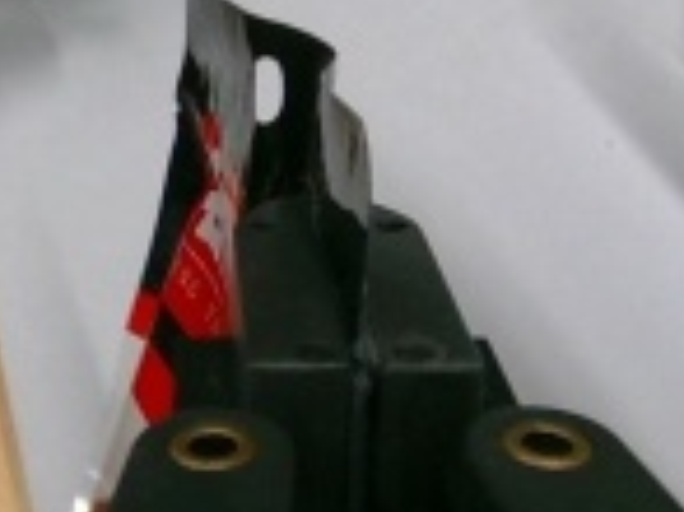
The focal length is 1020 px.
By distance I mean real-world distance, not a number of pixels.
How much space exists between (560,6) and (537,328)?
0.357 feet

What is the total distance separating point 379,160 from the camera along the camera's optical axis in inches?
10.97

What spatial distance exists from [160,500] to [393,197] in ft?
0.69

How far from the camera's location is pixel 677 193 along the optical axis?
256 mm

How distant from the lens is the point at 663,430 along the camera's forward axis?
8.78 inches

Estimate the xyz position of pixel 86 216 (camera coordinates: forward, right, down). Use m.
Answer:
(0.285, -0.074, -0.011)

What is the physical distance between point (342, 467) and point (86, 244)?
0.696 feet

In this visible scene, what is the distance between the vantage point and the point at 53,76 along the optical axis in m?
0.32

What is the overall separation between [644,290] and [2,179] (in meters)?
0.18

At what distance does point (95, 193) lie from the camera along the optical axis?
11.40 inches

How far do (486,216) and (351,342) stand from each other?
7.24 inches

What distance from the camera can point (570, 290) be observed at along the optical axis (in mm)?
245

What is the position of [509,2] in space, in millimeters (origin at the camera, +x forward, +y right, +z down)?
(306, 49, -76)

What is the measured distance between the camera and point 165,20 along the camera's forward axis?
0.33 metres

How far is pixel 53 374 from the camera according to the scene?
0.840 ft

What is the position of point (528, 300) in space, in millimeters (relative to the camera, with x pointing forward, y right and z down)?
(246, 43, 10)

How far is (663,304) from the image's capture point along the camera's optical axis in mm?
240

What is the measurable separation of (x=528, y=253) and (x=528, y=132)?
3.9cm
